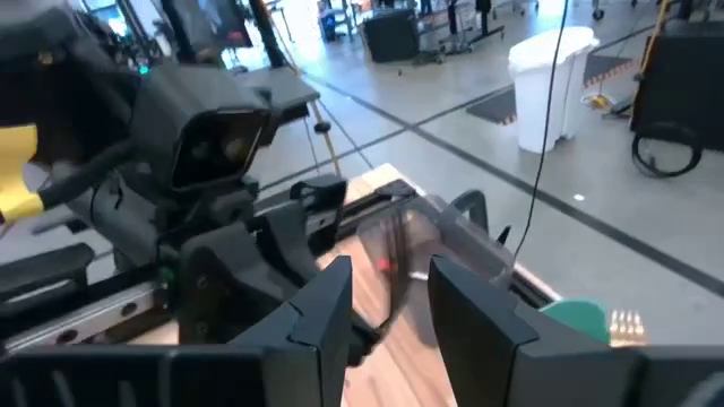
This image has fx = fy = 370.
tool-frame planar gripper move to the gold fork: Right by 0.24 m / down by 0.18 m.
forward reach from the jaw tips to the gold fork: 0.18 m.
